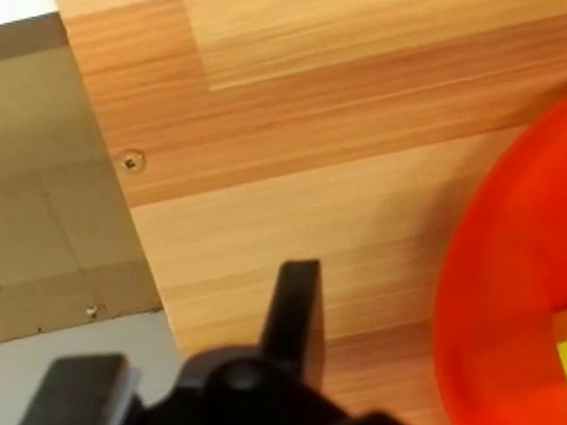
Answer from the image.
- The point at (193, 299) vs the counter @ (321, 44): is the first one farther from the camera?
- yes
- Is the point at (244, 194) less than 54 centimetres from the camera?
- yes
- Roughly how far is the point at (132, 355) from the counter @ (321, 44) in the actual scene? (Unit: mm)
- I'd say 191 millimetres.
